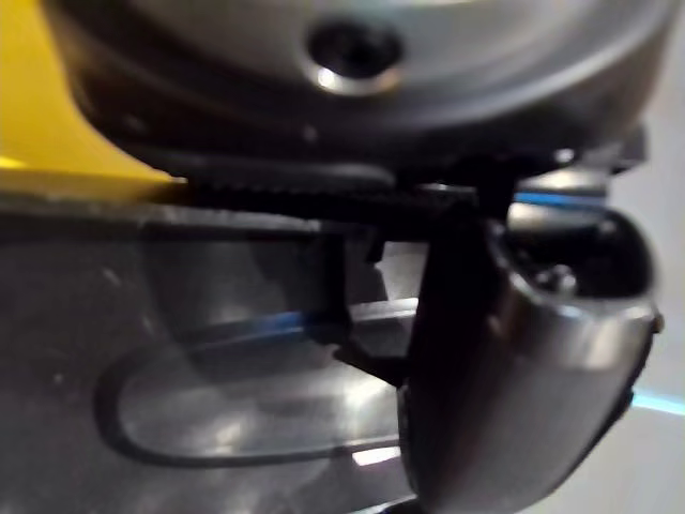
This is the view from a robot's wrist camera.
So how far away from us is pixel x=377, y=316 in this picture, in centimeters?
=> approx. 9.9 centimeters
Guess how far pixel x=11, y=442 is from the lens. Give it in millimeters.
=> approx. 79 millimeters
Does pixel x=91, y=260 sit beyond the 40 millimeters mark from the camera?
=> yep
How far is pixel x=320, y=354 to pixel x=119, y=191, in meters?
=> approx. 0.076 meters
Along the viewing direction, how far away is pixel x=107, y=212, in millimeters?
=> approx. 70 millimeters
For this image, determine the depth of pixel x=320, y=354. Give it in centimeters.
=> approx. 11.5 centimeters
